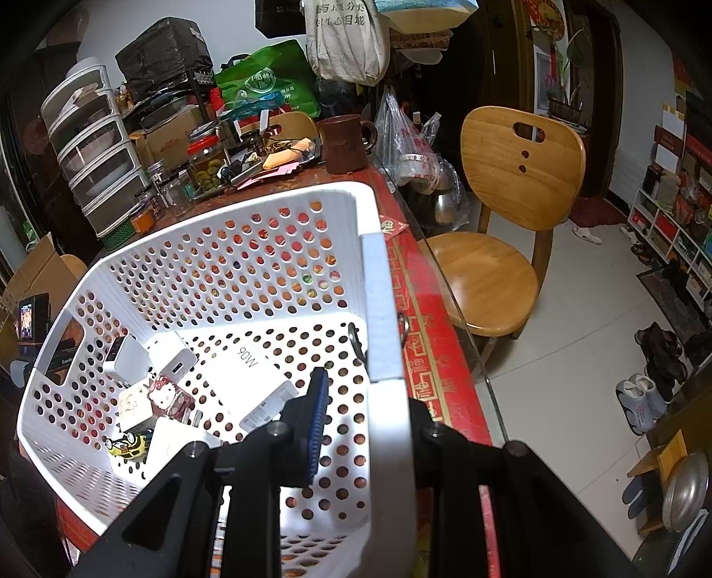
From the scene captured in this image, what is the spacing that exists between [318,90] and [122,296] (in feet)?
3.614

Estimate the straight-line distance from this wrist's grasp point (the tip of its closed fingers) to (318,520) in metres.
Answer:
0.106

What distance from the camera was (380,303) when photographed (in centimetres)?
9.4

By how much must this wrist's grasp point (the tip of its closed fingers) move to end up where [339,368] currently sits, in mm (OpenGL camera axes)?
(-12, -14, -85)

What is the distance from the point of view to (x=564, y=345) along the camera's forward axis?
0.939 meters

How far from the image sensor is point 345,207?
172 mm

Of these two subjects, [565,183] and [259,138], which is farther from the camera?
[259,138]

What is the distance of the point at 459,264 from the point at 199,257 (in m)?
0.767

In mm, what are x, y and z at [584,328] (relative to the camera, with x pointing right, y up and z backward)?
(1117, -113, -966)

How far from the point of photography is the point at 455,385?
0.650 feet

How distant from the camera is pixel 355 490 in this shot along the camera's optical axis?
0.147 metres

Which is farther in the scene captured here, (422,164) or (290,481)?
(422,164)

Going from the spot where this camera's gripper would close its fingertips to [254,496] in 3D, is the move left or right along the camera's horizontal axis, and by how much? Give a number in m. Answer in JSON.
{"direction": "left", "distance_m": 0.025}

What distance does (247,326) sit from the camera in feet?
0.845

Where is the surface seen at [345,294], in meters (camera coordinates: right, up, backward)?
(-0.006, 0.009, -0.234)

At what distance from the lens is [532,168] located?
581 mm

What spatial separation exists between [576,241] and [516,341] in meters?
1.085

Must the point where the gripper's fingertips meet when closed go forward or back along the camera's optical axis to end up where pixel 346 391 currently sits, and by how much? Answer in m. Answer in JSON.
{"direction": "forward", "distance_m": 0.074}

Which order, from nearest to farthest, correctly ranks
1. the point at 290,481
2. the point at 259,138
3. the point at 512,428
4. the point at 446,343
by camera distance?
the point at 290,481
the point at 446,343
the point at 259,138
the point at 512,428

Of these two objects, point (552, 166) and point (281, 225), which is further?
point (552, 166)

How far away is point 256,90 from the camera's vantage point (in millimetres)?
796

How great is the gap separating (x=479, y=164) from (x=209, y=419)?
899 mm

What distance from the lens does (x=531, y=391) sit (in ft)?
2.804

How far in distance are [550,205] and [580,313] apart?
81.5cm

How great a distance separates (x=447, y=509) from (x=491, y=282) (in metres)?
0.810

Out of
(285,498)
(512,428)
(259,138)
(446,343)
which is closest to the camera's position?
(285,498)

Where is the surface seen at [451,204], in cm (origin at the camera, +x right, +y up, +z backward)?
(34.6, 35.3, -87.6)
